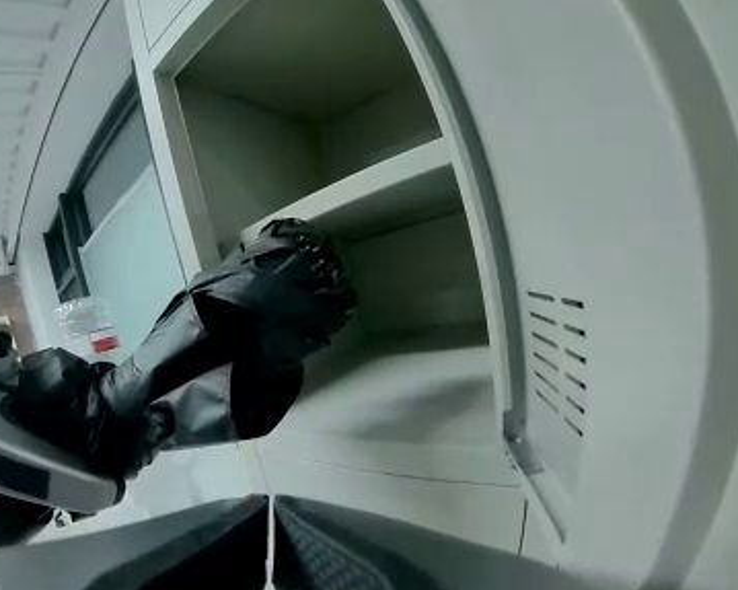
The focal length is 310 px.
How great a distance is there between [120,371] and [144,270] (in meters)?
1.86

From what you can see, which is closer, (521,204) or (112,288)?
(521,204)

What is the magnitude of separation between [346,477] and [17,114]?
2.92m

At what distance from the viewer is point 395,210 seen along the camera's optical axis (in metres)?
0.42

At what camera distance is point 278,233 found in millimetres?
193

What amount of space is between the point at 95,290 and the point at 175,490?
1905mm

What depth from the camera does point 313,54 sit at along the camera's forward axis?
0.38m

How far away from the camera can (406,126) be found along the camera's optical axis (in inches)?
23.05

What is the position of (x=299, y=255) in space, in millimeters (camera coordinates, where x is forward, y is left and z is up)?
(178, 39, 23)

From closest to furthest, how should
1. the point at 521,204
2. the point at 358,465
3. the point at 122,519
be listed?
1. the point at 521,204
2. the point at 358,465
3. the point at 122,519

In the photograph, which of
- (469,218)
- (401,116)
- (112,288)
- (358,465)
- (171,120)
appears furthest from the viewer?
(112,288)

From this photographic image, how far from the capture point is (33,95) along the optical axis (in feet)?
3.75

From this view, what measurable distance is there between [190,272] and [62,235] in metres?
3.71

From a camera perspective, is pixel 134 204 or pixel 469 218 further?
pixel 134 204

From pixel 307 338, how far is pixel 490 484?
166 millimetres

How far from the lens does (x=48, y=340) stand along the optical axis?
2072mm

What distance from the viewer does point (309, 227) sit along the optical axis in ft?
0.68

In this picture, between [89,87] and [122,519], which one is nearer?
[122,519]

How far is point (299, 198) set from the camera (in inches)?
20.69

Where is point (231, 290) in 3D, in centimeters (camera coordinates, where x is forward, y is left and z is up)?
(15.1, 7.1, 0.4)

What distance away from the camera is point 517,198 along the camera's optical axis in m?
0.16

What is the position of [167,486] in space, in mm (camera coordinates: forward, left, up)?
(1074, 905, -906)

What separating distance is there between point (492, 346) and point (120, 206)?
2253mm
